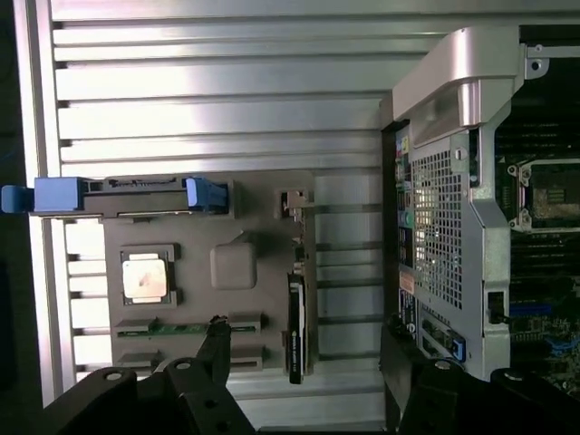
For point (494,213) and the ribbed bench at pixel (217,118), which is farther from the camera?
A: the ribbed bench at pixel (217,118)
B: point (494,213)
A
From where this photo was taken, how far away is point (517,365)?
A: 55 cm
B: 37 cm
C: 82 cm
B
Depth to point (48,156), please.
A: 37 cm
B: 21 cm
A
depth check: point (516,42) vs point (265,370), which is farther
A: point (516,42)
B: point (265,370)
B
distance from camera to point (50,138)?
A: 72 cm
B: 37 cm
B
